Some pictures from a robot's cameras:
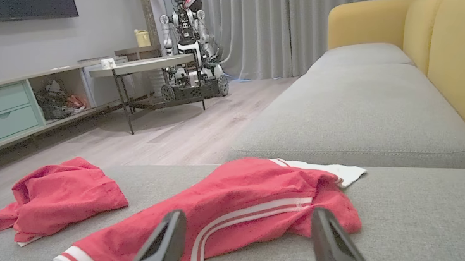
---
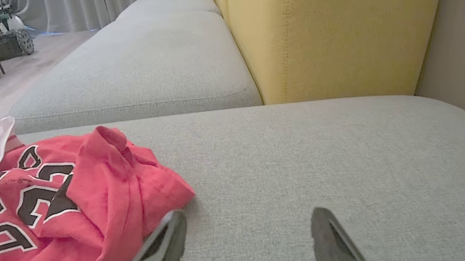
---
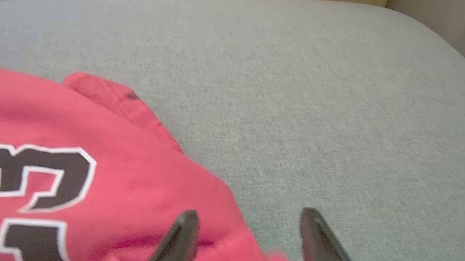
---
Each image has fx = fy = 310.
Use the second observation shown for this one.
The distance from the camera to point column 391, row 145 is 1.1 ft.
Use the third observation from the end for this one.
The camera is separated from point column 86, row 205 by 1.3 ft.
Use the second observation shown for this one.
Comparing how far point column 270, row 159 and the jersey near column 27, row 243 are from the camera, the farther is point column 270, row 159.
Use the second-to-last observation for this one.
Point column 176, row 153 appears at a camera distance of 1.2 ft.
